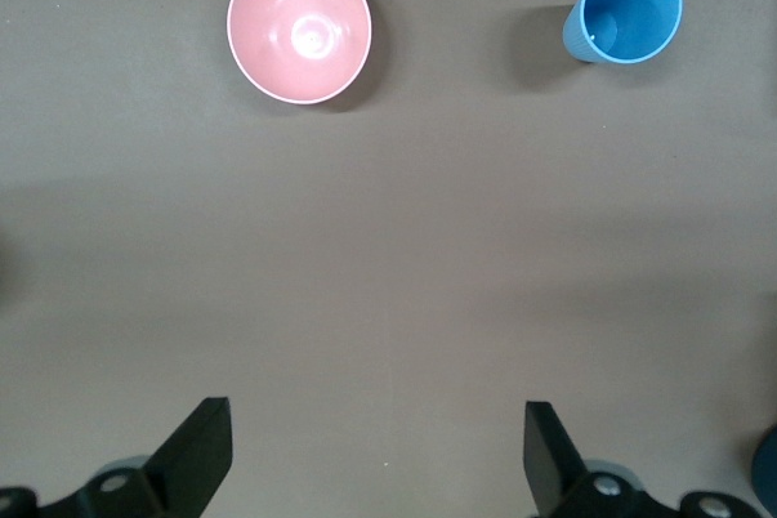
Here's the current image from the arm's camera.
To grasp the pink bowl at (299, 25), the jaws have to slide left.
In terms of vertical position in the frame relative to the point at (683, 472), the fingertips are further up.
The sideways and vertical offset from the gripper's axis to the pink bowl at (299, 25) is 10.3 cm to the left and 22.6 cm up.
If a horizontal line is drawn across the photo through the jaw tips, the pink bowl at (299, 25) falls above it.
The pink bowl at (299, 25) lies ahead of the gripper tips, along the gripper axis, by 36.7 cm.
